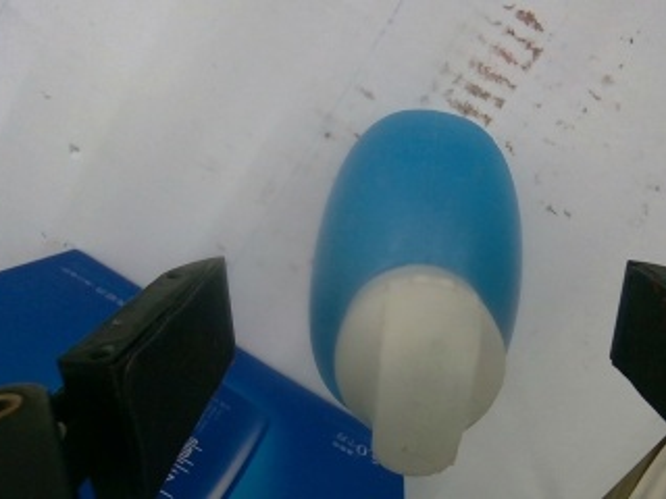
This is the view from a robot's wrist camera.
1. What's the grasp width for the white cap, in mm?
32
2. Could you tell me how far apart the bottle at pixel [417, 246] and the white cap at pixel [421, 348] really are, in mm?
23
